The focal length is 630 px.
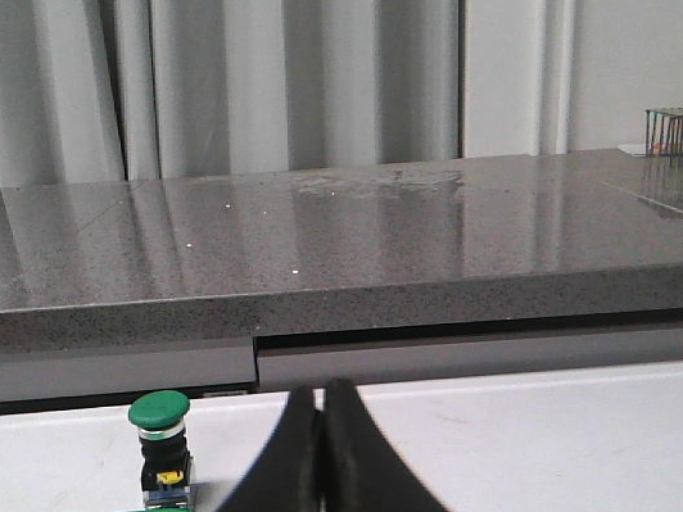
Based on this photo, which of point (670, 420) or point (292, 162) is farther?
point (292, 162)

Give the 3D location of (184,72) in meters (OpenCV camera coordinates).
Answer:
(-0.266, -0.310, 1.063)

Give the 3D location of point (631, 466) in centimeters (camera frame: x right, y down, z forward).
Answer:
(19.8, 14.4, 44.5)

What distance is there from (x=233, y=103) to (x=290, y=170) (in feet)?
0.514

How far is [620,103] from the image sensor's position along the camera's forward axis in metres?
1.117

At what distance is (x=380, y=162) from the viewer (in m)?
1.122

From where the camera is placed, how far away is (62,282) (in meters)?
0.575

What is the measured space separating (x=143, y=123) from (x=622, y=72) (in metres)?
0.817

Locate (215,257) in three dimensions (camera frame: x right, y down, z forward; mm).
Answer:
(-127, 1, 630)

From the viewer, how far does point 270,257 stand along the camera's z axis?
2.039 feet

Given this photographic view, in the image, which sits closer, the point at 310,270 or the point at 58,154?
the point at 310,270

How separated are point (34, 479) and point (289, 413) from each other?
0.438 metres

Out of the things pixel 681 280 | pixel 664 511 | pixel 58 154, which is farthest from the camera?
pixel 58 154

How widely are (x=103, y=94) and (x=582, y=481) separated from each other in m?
0.941

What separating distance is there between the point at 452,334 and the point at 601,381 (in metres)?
0.130

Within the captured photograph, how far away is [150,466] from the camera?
397mm

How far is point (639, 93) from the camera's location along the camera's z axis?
1.113 m

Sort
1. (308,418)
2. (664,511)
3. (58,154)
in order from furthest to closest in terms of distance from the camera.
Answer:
(58,154) > (664,511) > (308,418)

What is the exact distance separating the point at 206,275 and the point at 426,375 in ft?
0.724

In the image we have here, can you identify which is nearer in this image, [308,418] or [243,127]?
[308,418]

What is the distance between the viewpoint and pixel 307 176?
1.040 meters

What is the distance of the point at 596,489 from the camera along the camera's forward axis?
423 mm

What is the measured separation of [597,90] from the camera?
110.6 centimetres
